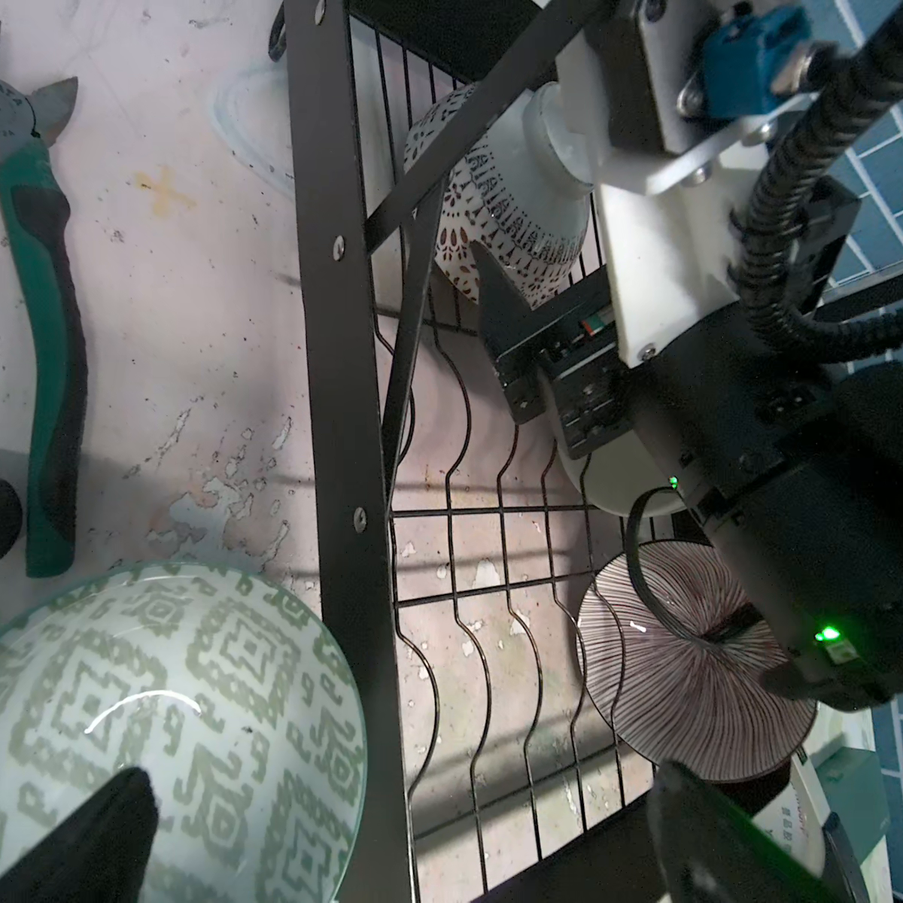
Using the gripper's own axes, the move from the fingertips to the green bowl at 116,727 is 9.2 centimeters left, 5.3 centimeters down and 5.9 centimeters forward.
